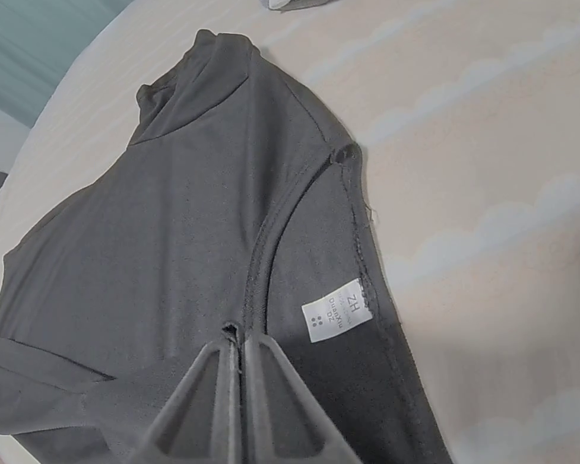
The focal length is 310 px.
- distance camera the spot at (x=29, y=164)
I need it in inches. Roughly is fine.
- approx. 27 inches
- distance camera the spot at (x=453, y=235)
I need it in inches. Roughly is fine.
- approx. 5 inches
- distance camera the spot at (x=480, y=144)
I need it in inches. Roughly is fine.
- approx. 5 inches
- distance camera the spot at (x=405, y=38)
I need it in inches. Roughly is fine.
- approx. 7 inches
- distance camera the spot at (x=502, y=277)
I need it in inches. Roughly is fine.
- approx. 5 inches
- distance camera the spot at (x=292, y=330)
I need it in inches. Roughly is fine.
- approx. 6 inches
